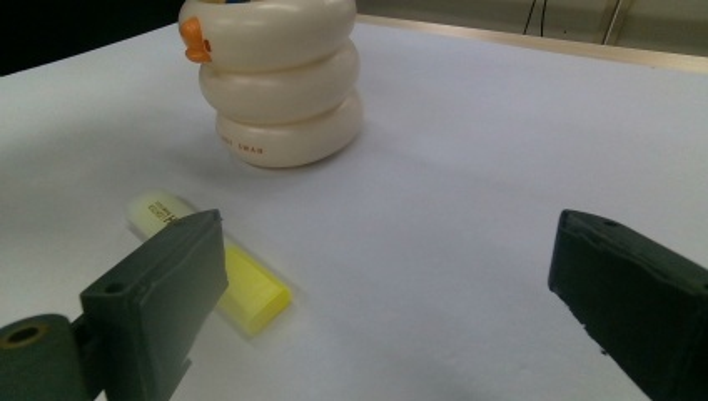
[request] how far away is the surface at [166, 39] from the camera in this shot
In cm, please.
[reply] approximately 49 cm
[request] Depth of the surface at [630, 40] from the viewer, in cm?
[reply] approximately 118 cm
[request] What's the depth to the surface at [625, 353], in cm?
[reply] approximately 7 cm
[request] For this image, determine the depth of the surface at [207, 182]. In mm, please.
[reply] approximately 234 mm
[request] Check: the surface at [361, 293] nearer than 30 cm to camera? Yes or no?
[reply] yes
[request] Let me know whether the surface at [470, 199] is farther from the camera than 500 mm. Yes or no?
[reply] no
